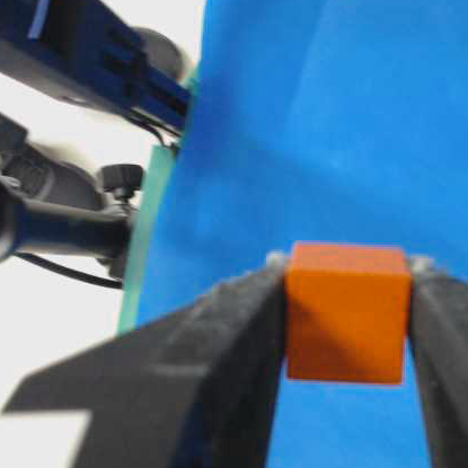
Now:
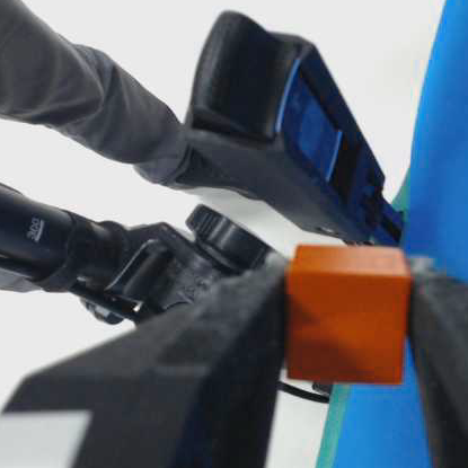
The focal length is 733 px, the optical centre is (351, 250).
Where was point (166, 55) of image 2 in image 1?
out of view
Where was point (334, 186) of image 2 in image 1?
[47, 43]
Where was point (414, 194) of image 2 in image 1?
[209, 66]
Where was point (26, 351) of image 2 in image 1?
out of view
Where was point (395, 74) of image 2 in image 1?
out of view
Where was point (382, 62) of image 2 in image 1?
out of view
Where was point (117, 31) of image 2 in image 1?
out of view
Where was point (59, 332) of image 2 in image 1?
out of view
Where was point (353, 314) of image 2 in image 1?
moved
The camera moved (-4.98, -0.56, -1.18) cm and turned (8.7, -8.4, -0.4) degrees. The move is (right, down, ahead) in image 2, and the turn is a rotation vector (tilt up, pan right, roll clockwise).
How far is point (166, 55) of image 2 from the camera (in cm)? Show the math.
In image 1: out of view, so can't triangulate
Estimated depth: about 142.2 cm
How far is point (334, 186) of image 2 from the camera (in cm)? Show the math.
In image 1: (47, 43)
Lens distortion: small
Corrected for the turn = (47, 43) rotated by (-8.7, 8.4, 0.4) degrees = (175, 164)
Parallax in x = 175 - 334 = -159 px
Pixels from centre = 175 - 351 = -176 px
Depth = (focal length * move right - pixels from centre * move ahead) / parallax = (733 * (-4.98) - (-176) * (-1.18)) / (-159) = (-3650.34 - 207.68) / (-159) = -3858.02 / (-159) = 24.3 cm
